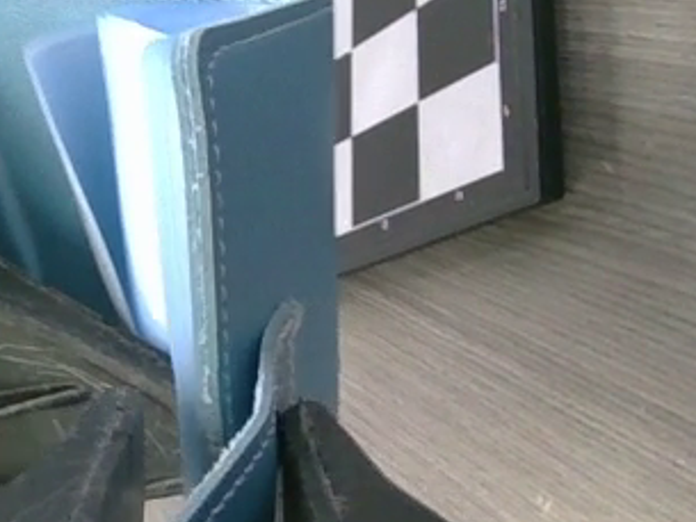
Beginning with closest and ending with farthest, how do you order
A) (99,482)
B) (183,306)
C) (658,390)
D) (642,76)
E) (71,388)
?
(99,482), (183,306), (71,388), (658,390), (642,76)

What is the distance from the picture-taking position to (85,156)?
0.594 ft

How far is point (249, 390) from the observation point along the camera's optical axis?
0.462 feet

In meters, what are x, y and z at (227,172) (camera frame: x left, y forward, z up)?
(0.016, 0.130, 0.012)

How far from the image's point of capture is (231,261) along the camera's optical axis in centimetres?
13.4

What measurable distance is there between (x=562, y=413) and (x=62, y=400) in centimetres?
16.1

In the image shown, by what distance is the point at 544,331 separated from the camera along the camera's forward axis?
0.303m

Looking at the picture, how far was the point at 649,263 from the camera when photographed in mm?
279

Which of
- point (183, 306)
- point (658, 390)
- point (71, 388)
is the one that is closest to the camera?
point (183, 306)

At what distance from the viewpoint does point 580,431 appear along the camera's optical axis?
28.5cm

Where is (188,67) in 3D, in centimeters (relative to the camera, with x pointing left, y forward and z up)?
(2.0, 12.3, 2.4)

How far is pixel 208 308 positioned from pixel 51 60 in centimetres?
7.6

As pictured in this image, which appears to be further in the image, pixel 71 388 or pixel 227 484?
pixel 71 388

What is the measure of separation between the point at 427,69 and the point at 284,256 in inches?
8.10

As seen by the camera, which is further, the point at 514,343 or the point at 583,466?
the point at 514,343

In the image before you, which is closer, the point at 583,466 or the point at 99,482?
the point at 99,482

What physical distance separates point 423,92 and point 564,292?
8.5 centimetres

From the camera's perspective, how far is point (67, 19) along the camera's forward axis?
18.2 centimetres

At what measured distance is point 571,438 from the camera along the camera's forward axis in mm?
287

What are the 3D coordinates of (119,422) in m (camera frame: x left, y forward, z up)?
(0.030, 0.124, -0.021)

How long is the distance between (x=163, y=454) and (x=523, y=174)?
15.5 centimetres

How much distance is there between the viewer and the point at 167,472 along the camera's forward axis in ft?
0.590
